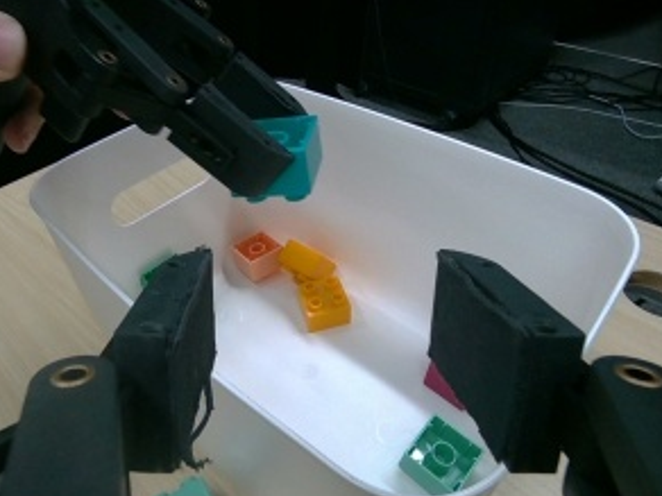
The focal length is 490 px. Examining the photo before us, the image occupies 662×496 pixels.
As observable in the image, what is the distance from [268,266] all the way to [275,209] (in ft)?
0.149

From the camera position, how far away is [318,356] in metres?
0.339

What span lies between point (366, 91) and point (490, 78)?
44.9 cm

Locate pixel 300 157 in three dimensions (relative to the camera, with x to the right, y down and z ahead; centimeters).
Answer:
(-1.1, -3.2, 17.6)

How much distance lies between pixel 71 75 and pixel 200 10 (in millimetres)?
79

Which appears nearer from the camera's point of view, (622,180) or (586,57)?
(622,180)

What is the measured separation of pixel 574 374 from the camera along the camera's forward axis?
0.233 feet

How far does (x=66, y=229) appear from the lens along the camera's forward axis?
273mm

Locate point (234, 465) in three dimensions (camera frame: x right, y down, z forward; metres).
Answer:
(-0.047, 0.105, 0.232)

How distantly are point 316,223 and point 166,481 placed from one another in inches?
7.94

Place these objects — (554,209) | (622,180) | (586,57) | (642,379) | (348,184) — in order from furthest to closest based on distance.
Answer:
(586,57) → (622,180) → (348,184) → (554,209) → (642,379)

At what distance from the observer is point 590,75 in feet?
7.069

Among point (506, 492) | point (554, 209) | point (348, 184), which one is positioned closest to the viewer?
point (554, 209)

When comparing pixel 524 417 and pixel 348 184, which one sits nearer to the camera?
pixel 524 417

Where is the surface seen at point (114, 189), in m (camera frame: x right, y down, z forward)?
(-0.133, -0.036, 0.291)

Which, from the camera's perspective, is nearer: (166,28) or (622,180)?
(166,28)

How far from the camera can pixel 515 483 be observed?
280mm

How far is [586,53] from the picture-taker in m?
2.219

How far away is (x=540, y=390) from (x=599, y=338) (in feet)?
1.112

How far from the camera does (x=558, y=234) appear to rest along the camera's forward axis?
0.842ft

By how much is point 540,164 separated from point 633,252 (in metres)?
1.606

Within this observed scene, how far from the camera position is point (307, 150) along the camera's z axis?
0.587 feet

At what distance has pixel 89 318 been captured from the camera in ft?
1.196
